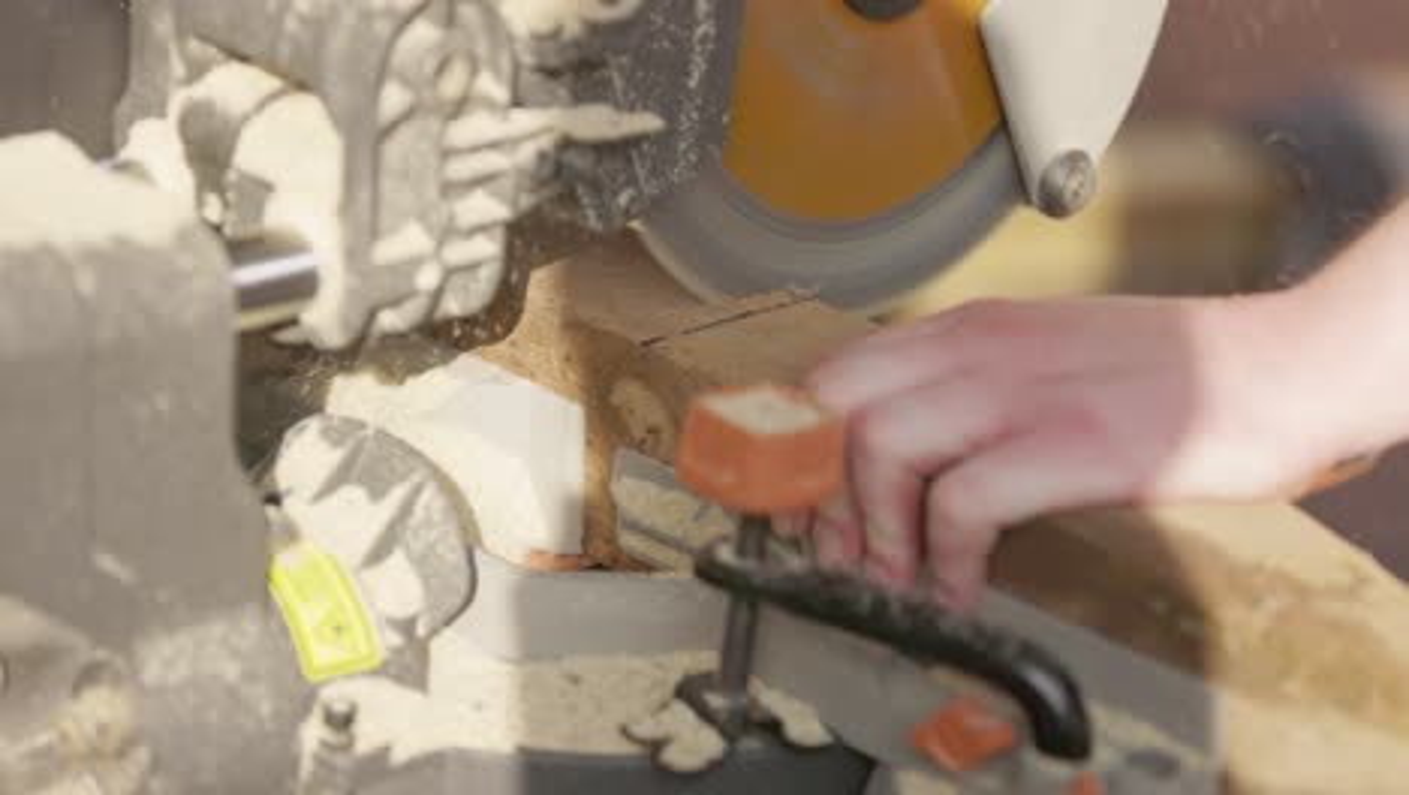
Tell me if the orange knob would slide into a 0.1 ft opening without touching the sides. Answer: no
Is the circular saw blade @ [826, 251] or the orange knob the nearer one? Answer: the orange knob
